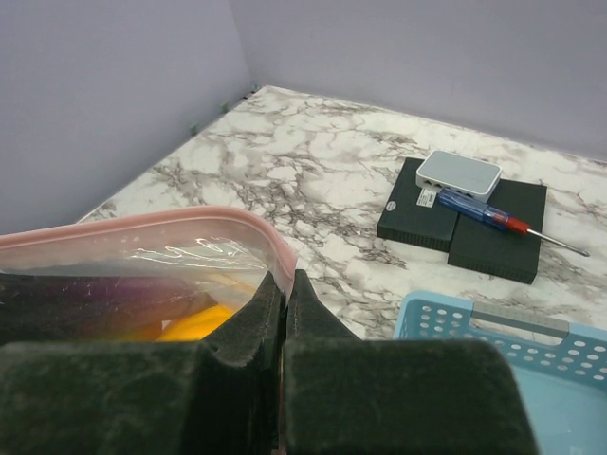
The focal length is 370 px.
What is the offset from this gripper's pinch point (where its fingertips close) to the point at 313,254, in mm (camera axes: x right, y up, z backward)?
(16, -15, -387)

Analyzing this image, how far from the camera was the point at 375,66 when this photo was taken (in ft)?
2.35

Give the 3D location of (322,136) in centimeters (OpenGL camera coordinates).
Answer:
(3.2, 18.3, -73.1)

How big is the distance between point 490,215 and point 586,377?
0.21m

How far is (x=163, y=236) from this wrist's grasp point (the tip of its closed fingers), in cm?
5.8

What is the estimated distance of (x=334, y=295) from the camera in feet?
1.59

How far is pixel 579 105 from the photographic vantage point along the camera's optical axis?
54.6 centimetres

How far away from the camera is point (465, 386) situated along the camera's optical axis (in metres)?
0.03

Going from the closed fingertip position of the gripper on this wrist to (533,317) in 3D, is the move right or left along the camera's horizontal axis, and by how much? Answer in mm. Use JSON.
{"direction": "right", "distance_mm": 213}

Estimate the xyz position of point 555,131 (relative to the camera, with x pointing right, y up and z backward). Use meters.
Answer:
(0.400, 0.159, -0.591)

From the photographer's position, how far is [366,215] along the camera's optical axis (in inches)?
22.43

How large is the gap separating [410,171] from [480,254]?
0.596 feet

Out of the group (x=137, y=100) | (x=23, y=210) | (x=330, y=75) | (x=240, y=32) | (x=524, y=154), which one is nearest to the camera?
(x=524, y=154)

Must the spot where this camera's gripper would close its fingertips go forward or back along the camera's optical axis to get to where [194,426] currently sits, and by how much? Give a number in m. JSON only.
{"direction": "back", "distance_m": 0.112}

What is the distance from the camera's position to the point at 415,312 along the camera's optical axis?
38.1 cm

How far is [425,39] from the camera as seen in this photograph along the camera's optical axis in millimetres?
619

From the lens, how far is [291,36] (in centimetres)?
79.0

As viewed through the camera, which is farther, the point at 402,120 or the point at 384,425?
the point at 402,120

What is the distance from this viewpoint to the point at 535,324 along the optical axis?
33.1 centimetres

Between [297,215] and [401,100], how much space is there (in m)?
0.34

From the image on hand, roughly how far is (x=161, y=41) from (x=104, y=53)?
0.12 m

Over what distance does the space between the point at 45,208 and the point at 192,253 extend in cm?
66.7

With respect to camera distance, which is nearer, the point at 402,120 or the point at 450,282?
the point at 450,282

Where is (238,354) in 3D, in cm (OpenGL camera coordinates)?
(-1.3, -2.4, -7.0)

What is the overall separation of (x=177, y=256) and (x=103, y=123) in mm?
665

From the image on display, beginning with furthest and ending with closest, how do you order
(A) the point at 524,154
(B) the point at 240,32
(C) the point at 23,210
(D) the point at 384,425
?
(B) the point at 240,32, (C) the point at 23,210, (A) the point at 524,154, (D) the point at 384,425

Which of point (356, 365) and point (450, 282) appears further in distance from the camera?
point (450, 282)
